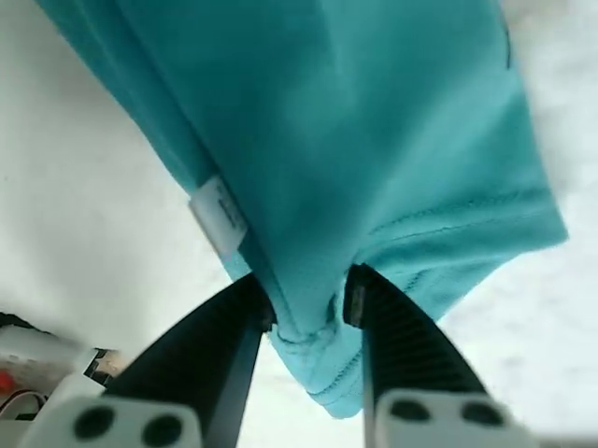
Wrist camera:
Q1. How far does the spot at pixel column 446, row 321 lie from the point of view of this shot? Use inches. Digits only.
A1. 7.2

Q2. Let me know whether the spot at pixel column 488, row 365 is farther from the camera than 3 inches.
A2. yes

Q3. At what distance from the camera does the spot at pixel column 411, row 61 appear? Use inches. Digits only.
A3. 4.5

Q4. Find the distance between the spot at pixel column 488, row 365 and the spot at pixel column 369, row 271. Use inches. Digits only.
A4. 3.9

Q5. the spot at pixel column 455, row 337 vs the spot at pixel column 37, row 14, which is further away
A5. spot at pixel column 455, row 337

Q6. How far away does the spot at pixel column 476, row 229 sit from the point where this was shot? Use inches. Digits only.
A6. 5.6

